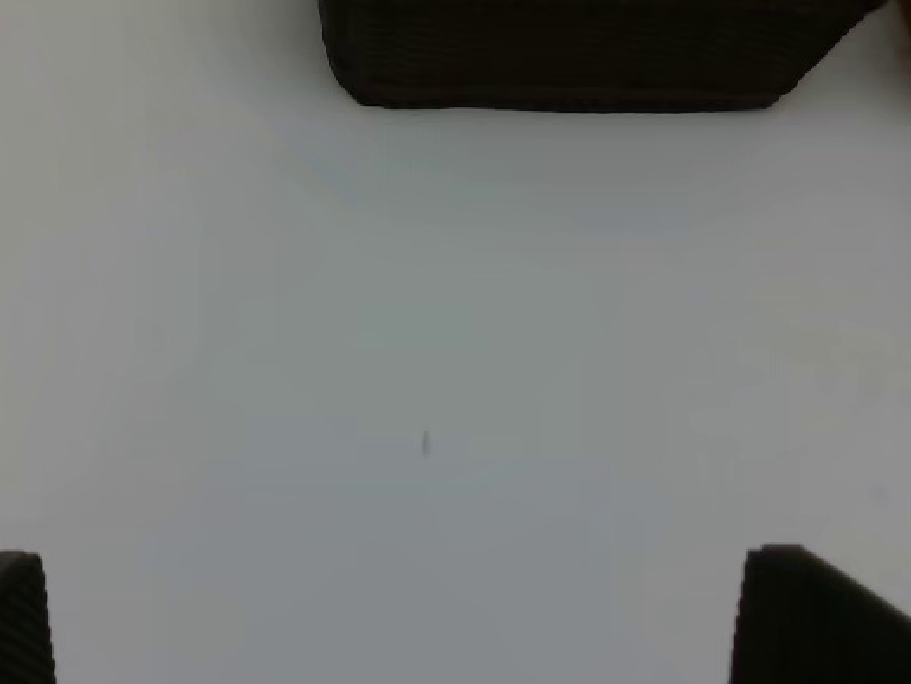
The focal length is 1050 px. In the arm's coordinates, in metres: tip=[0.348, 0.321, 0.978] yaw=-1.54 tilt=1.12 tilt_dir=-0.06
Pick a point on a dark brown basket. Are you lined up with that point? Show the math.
Dark brown basket: at (565, 33)
Where the gripper would land, going straight down: below the image
Error right in the image ~ 0.117 m
Error up in the image ~ 0.352 m
Image right, in the arm's axes = (cos(yaw), sin(yaw)) = (cos(-1.54), sin(-1.54)) = (0.031, -1.000)
Image up, in the arm's axes = (-sin(yaw), cos(yaw)) = (1.000, 0.031)
Move = error right * image right + error up * image up = 0.117 * (0.031, -1.000) + 0.352 * (1.000, 0.031) = (0.356, -0.106) m
Goal = tip + move = (0.348, 0.321) + (0.356, -0.106) = (0.704, 0.215) m
Length of the move = sqrt(0.356**2 + (-0.106)**2) = 0.371 m
Lined up (within 0.02 m)? 0.371 >= 0.02, so no
